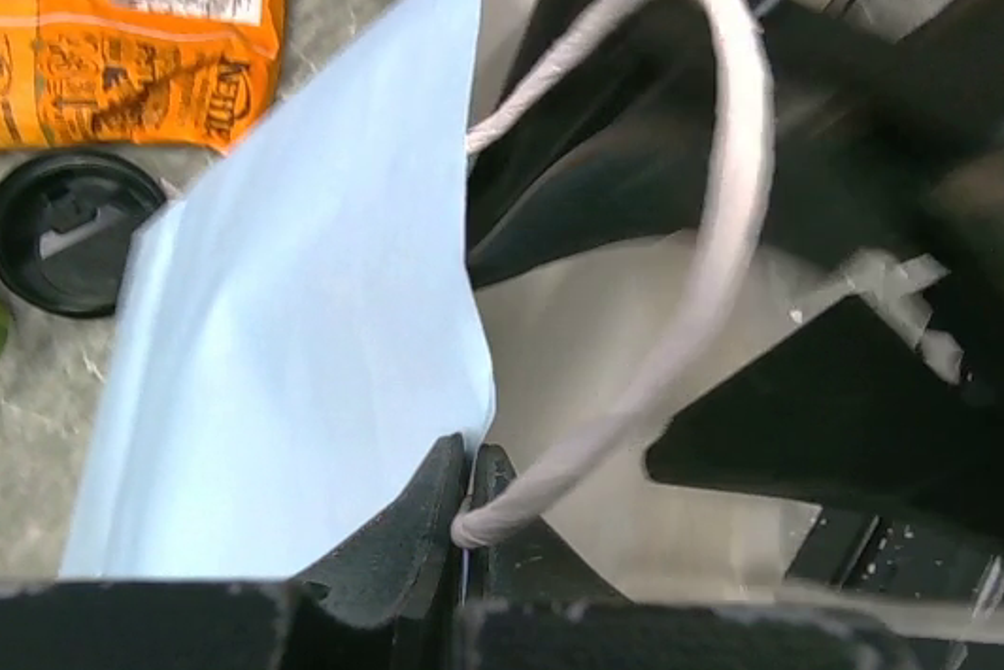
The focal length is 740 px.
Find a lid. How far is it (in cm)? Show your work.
Location: (65, 214)
Edge pixels: (30, 300), (99, 154)
Span in the image = sqrt((99 - 30)**2 + (300 - 154)**2) = 161 px
True span ~ 8.8 cm
Depth = focal length * true span / span in the image = 740 * 8.8 / 161 = 40.4 cm
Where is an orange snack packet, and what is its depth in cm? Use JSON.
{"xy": [51, 34], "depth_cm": 40.8}
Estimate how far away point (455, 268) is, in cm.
15.6
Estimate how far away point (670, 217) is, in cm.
11.5
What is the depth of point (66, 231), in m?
0.401
